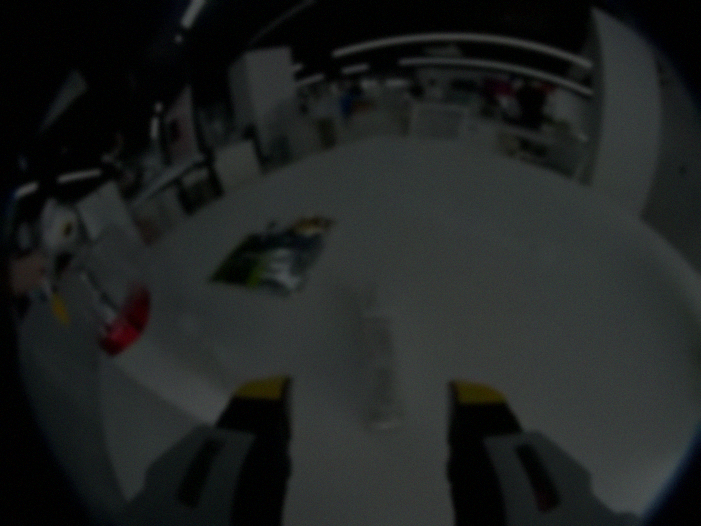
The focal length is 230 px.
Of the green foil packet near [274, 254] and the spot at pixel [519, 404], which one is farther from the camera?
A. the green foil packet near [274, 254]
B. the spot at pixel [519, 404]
A
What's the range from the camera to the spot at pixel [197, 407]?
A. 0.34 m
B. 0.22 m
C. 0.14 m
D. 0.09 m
C
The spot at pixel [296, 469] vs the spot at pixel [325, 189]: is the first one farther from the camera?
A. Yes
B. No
B
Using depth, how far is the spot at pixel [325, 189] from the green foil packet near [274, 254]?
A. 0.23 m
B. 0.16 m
A
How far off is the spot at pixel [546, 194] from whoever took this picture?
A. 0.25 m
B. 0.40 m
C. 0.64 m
B
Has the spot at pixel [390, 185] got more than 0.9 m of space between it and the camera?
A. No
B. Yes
A
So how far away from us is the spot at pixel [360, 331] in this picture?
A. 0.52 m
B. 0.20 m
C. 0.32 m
B
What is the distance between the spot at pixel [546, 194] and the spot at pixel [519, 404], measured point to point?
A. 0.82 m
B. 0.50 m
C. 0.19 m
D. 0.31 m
B
